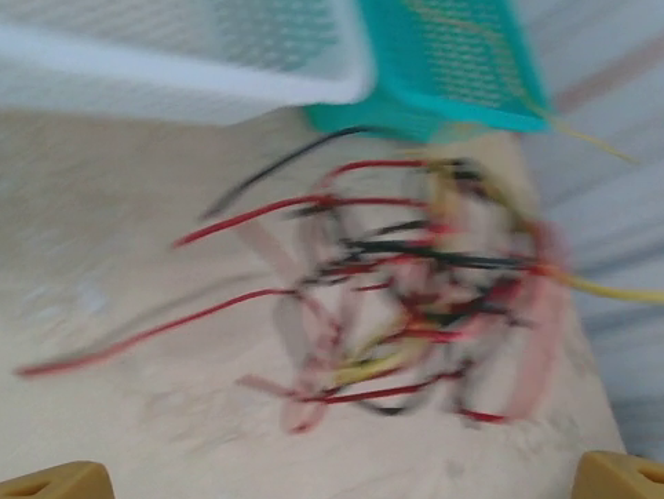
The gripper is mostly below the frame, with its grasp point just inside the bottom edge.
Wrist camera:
[request] How much more must the gripper move forward for its fingers to be level with the white basket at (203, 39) (cm)? Answer in JSON.
[reply] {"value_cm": 35.5}
[request] Side offset from my fingertips to the white basket (cm)? Answer in JSON. Count right as positive.
[reply] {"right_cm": -9.8}
